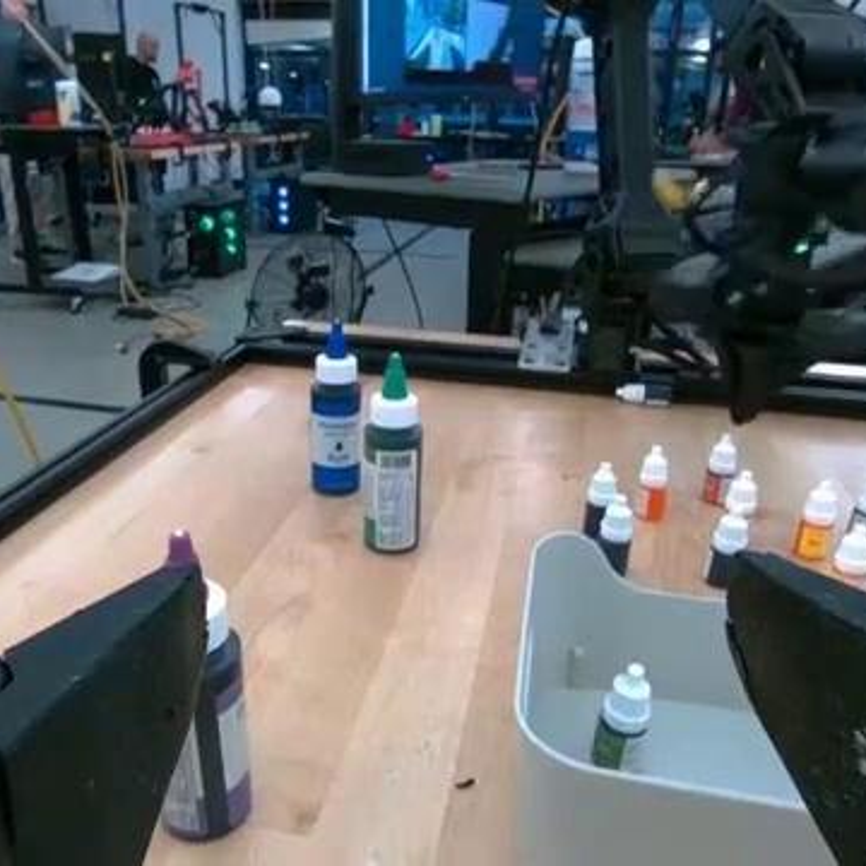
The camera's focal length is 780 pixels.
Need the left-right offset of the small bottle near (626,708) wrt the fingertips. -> right 77mm
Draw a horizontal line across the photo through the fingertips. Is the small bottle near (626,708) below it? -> yes
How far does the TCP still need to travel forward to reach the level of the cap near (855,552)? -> 286mm
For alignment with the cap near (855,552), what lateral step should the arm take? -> right 247mm
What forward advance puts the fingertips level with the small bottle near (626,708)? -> 140mm
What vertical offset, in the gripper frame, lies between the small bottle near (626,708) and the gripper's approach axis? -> down 136mm
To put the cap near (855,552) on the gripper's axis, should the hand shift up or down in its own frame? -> down
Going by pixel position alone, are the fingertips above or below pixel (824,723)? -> above
